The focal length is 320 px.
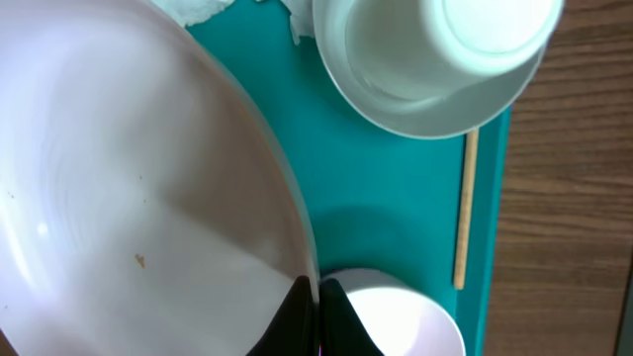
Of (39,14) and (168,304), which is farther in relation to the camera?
(168,304)

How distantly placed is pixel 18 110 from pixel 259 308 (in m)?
0.115

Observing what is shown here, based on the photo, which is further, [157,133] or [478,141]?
[478,141]

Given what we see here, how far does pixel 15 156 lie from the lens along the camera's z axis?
0.123 metres

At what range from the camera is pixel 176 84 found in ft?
0.347

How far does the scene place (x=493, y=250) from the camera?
222 mm

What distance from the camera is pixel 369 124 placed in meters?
0.204

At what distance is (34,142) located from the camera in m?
0.123

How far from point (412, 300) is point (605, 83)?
0.661 feet

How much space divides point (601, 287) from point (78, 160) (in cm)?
36.2

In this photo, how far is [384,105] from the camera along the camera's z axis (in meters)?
0.177

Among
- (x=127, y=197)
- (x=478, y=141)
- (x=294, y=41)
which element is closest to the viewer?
(x=127, y=197)

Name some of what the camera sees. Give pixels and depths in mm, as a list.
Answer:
- large pale plate [129,178]: 124 mm
- small brown crumb [139,259]: 132 mm

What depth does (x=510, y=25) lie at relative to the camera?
11.7cm

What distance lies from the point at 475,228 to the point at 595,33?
0.499 feet

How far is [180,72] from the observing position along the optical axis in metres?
0.104

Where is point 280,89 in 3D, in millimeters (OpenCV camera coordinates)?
(-22, -54, 193)

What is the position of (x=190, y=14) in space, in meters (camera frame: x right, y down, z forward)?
(-0.070, -0.091, 0.177)
